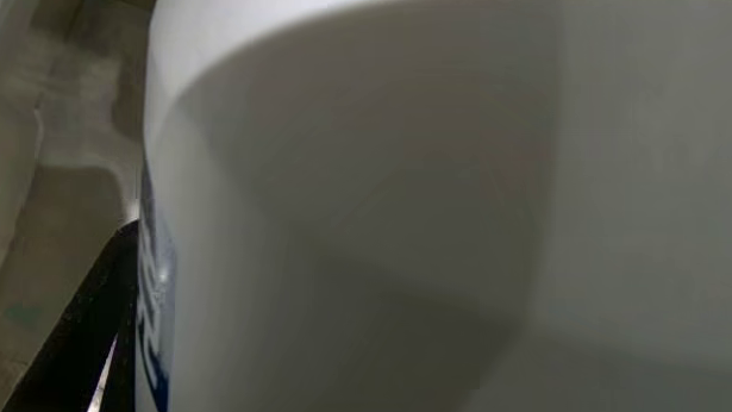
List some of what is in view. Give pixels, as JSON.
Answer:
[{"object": "smooth white plastic bottle", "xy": [513, 273]}]

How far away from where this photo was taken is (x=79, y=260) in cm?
68.1

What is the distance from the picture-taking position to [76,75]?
754 millimetres

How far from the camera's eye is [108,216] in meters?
0.707

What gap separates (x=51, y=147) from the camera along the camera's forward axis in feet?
2.346

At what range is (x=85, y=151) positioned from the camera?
724mm
